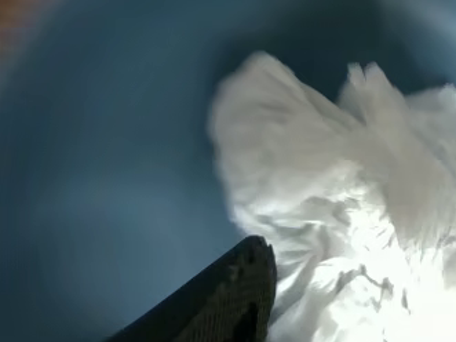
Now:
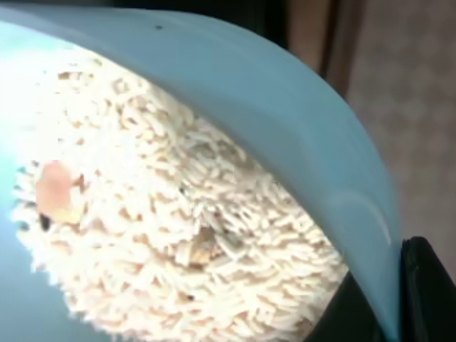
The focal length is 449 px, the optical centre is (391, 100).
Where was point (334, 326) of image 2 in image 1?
on the gripper
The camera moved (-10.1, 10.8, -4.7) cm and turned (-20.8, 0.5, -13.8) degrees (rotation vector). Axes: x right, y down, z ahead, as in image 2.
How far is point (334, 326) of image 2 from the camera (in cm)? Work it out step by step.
Same point in image 1: it moves with the camera, so can't triangulate
Depth ≈ 6.0 cm
